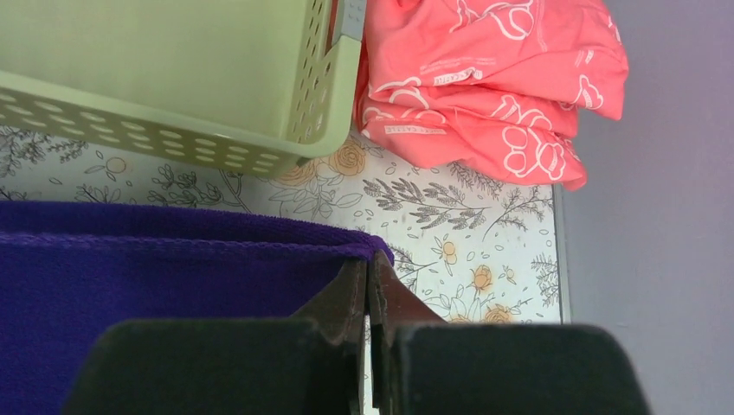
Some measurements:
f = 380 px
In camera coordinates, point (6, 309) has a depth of 16.0 cm.
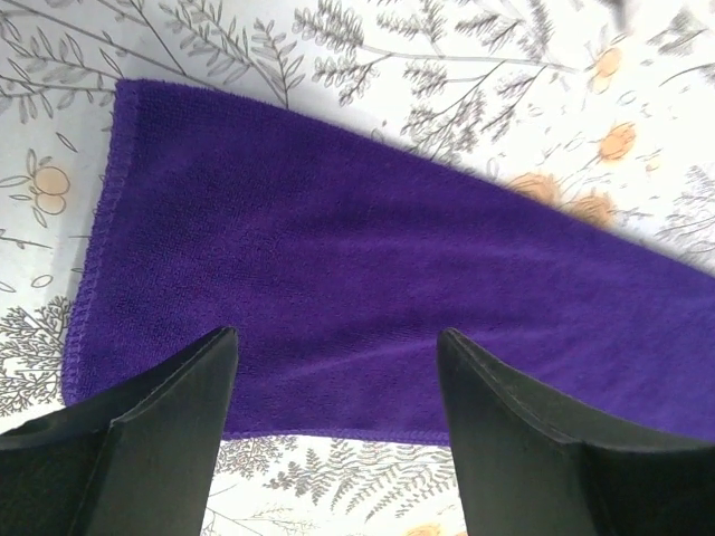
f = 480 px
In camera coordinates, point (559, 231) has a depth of 23.5 cm.
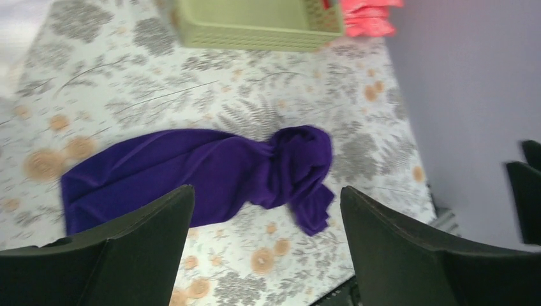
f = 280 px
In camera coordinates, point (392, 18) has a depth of 72.9 cm.
